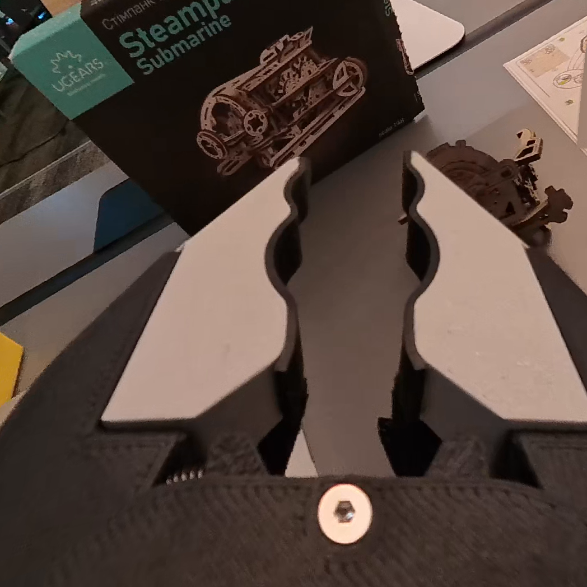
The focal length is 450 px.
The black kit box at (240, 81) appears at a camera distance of 26.3 centimetres.
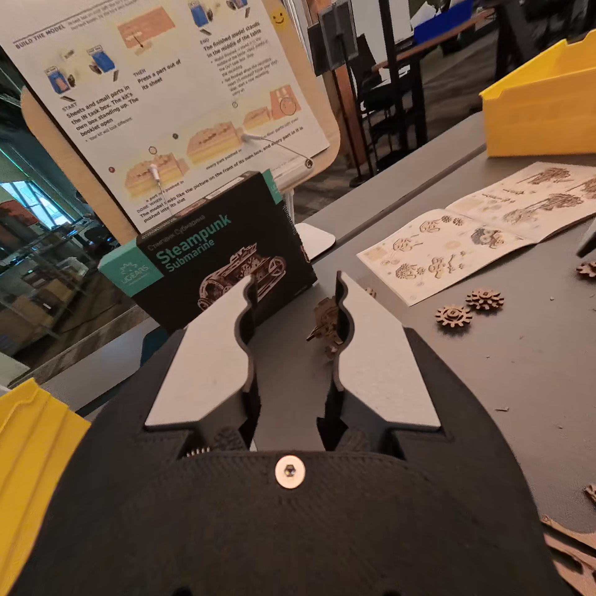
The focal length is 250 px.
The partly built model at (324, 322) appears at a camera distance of 23.5 centimetres.
